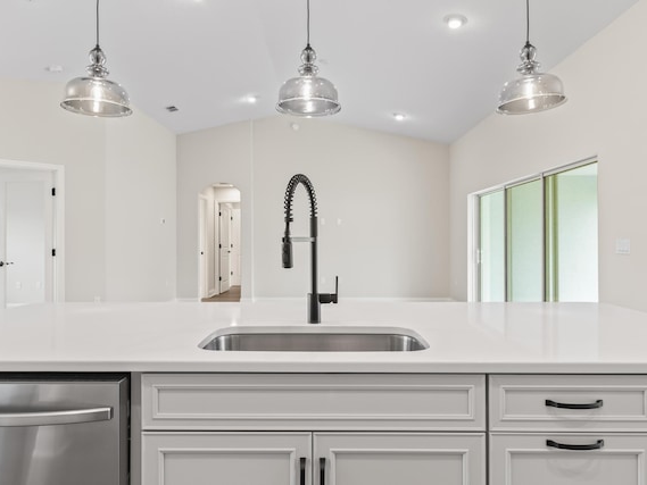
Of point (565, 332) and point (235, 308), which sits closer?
point (565, 332)

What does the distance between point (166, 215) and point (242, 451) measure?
752 centimetres

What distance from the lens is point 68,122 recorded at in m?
5.86

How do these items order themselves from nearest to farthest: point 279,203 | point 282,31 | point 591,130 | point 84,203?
1. point 591,130
2. point 282,31
3. point 84,203
4. point 279,203

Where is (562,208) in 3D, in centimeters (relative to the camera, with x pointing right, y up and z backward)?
(215, 31, -445)

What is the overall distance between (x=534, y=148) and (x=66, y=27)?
15.1 ft

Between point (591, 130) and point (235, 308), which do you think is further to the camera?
point (591, 130)

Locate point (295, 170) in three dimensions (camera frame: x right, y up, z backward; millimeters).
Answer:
(-491, 1234, -8466)

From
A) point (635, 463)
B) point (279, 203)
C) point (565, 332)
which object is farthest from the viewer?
point (279, 203)

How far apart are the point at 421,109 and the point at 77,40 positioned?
429 cm

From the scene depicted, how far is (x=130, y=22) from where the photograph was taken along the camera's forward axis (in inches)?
179

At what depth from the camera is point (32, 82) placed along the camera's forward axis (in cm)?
562

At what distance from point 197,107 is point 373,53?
10.8 ft

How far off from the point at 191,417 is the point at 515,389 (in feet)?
2.51

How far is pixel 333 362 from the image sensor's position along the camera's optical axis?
1.15 m

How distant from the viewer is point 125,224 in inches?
261

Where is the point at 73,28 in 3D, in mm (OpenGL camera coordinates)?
(-2292, 1958, -4490)

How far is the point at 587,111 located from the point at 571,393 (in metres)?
3.42

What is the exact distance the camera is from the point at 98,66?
2108 millimetres

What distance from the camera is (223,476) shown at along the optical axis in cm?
117

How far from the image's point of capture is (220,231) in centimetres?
1053

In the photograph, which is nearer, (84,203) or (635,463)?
(635,463)

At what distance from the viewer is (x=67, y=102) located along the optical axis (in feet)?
7.19
